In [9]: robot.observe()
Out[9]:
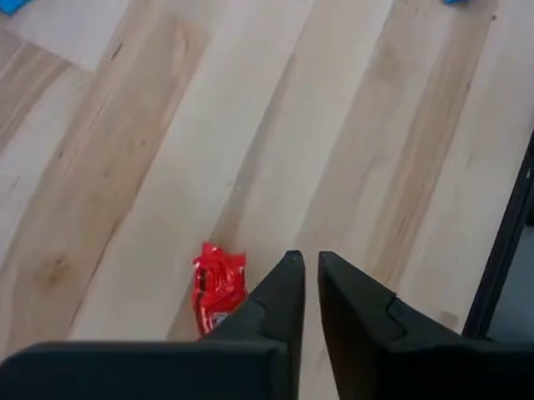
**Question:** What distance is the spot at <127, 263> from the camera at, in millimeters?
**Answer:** Approximately 187 mm.

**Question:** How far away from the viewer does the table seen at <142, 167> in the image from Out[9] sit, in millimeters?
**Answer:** Approximately 188 mm.

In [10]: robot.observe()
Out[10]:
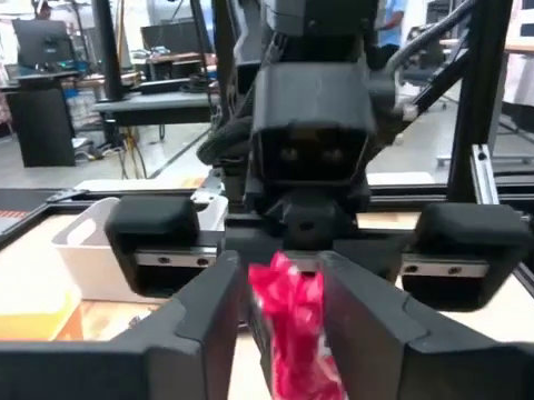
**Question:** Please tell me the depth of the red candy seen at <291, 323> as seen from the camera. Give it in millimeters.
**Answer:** Approximately 104 mm.

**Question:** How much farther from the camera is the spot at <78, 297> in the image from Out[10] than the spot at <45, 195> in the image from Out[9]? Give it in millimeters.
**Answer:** 129 mm.

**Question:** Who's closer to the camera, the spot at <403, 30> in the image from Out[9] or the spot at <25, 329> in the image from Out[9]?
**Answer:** The spot at <25, 329> in the image from Out[9].

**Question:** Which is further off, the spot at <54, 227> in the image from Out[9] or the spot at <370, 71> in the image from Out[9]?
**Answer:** The spot at <370, 71> in the image from Out[9].

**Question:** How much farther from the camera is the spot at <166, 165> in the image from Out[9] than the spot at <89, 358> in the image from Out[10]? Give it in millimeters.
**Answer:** 157 mm.

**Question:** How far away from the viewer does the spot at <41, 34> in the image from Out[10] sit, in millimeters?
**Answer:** Approximately 3551 mm.

